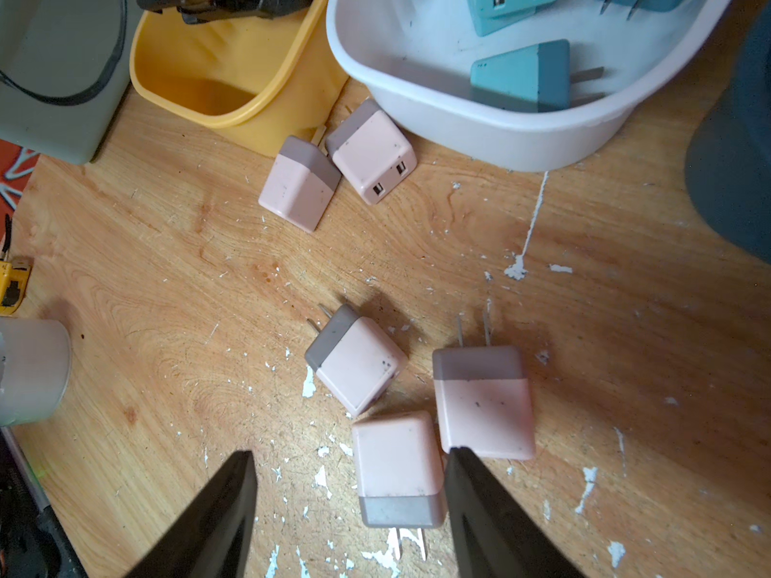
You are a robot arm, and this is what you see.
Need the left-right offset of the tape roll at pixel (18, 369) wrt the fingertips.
11.7 inches to the left.
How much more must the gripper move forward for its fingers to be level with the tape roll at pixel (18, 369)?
6.3 inches.
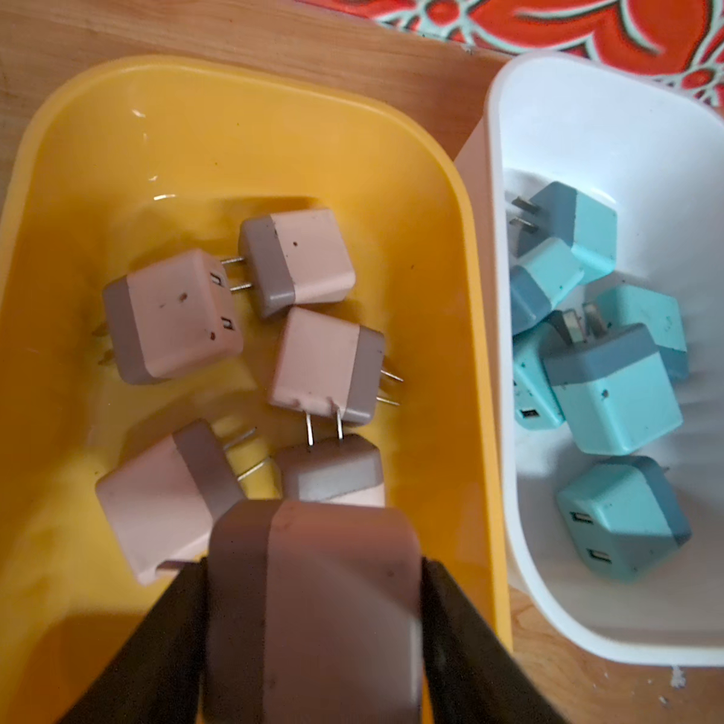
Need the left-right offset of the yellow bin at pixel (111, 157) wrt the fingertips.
3.2 inches to the left.
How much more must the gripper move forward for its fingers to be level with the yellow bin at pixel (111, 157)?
4.7 inches.
